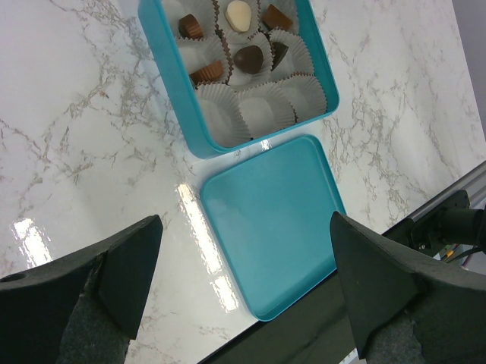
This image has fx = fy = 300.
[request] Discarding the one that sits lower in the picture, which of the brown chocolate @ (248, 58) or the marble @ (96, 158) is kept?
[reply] The brown chocolate.
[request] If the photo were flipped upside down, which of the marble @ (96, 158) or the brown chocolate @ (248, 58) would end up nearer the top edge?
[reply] The marble.
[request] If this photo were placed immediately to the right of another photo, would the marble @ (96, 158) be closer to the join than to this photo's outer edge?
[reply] Yes.
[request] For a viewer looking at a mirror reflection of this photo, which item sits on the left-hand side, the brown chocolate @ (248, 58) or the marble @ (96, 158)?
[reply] The brown chocolate.
